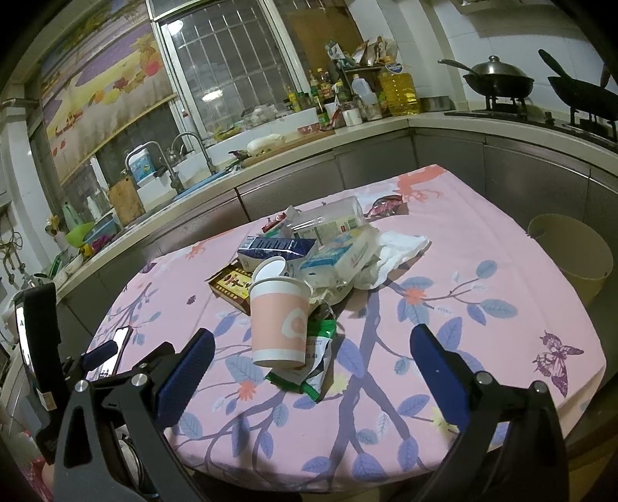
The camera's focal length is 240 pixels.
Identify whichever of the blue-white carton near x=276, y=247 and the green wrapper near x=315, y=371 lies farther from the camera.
The blue-white carton

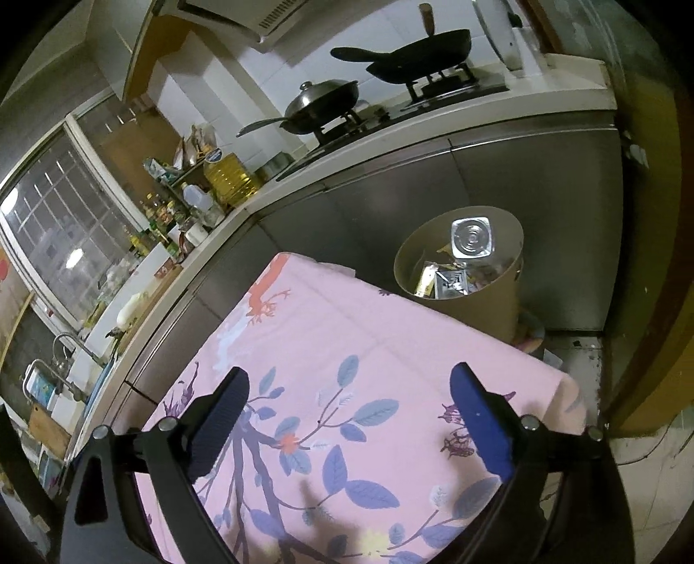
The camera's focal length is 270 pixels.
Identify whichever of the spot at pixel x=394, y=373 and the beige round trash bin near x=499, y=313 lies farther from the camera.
The beige round trash bin near x=499, y=313

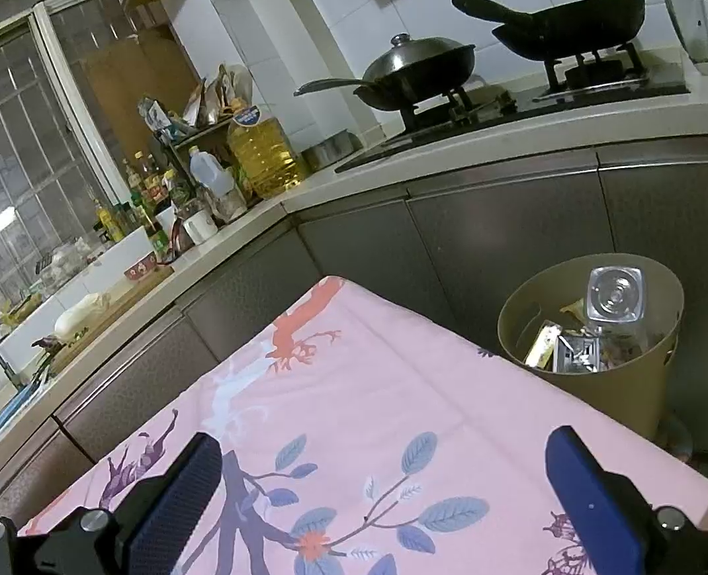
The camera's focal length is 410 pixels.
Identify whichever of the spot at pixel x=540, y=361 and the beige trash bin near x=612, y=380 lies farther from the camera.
The spot at pixel x=540, y=361

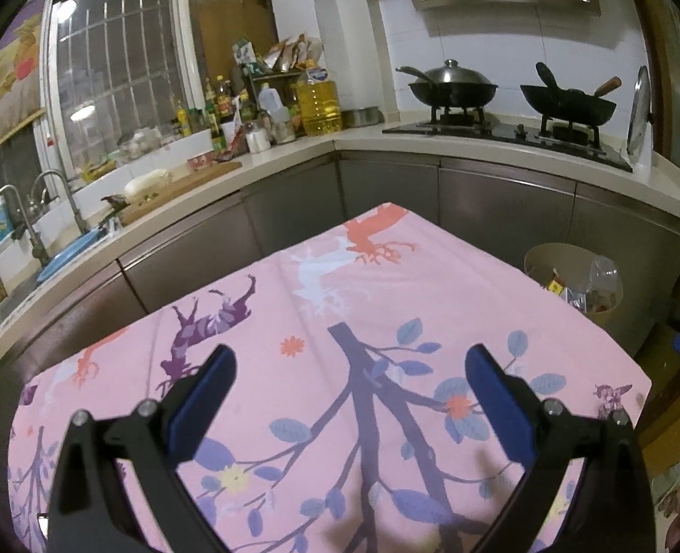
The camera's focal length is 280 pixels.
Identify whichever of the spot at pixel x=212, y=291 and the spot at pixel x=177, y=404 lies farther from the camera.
The spot at pixel x=212, y=291

